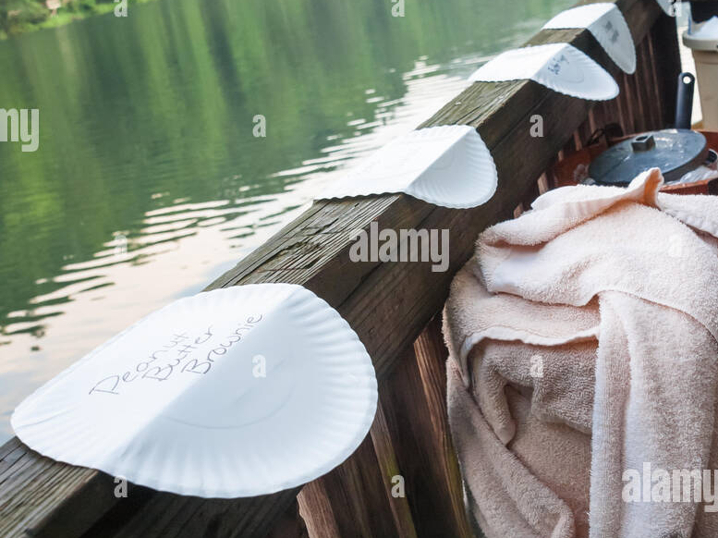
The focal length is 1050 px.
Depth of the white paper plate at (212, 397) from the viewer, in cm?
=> Approximately 71.7 centimeters.
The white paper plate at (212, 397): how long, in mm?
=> Approximately 257 millimeters.
